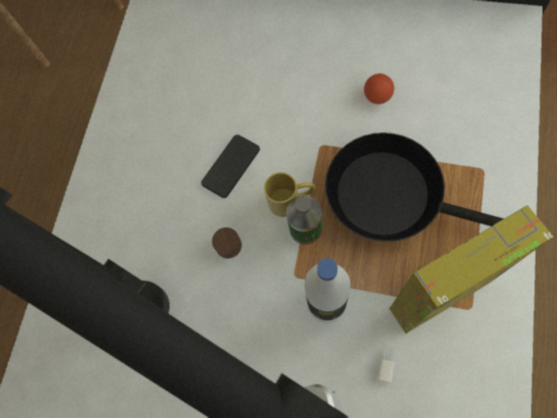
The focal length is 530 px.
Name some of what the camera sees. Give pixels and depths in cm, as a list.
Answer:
- pan [390,188]: 112.0 cm
- cylinder [226,243]: 107.2 cm
- bottle [326,291]: 83.3 cm
- ball [379,89]: 113.9 cm

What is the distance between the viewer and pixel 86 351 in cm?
106.2

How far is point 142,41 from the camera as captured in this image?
1.310m

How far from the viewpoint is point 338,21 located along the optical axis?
4.204 feet

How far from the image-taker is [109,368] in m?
1.047

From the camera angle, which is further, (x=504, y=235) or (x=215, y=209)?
(x=215, y=209)

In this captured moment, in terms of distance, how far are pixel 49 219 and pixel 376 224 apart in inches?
51.14

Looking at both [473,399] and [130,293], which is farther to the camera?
[473,399]

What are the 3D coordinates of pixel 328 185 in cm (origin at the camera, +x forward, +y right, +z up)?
(109.7, 10.3, 4.8)

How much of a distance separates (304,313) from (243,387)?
57.2 cm

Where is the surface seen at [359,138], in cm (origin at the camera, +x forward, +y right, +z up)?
(112.1, 17.2, 14.8)

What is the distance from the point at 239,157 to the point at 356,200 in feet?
0.893

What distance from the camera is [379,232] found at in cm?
108.9

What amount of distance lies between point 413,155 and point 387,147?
57mm

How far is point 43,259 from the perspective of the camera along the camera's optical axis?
46.6 cm

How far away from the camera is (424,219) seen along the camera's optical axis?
107.5cm

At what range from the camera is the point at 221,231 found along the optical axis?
42.61 inches

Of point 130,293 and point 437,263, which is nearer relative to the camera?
point 130,293
